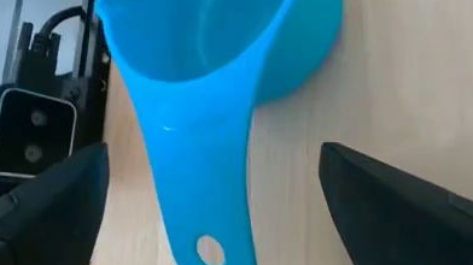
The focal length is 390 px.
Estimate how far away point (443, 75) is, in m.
0.125
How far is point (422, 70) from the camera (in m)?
0.129
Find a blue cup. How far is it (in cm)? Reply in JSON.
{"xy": [219, 1], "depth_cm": 18.0}
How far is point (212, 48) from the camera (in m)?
0.181
